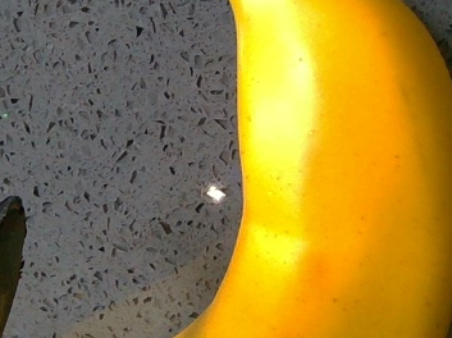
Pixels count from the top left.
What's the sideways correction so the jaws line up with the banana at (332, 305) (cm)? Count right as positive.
+1.2
